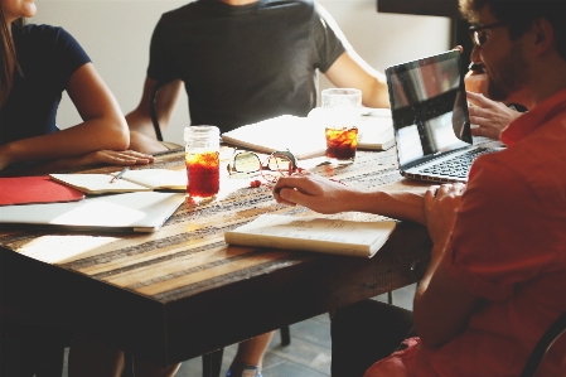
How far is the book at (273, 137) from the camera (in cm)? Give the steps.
Edges: (221, 135), (325, 152)
Real size ≈ 22.0 cm
Size in pixels = √((325 - 221)² + (152 - 135)²) = 105 px
Focal length ≈ 1310 px
Depth = focal length · real size / size in pixels = 1310 · 22.0 / 105 = 274.5 cm
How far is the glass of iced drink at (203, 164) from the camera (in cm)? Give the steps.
Edges: (201, 125), (201, 202)
Real size ≈ 13.8 cm
Size in pixels = 202 - 125 = 77 px
Depth = focal length · real size / size in pixels = 1310 · 13.8 / 77 = 234.8 cm
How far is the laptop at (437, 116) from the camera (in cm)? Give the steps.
Edges: (430, 56), (463, 182)
Real size ≈ 25.5 cm
Size in pixels = √((463 - 430)² + (182 - 56)²) = 130 px
Depth = focal length · real size / size in pixels = 1310 · 25.5 / 130 = 257.0 cm
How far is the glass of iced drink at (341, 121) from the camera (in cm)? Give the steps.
Edges: (341, 88), (341, 163)
Real size ≈ 15.2 cm
Size in pixels = 163 - 88 = 75 px
Depth = focal length · real size / size in pixels = 1310 · 15.2 / 75 = 265.5 cm
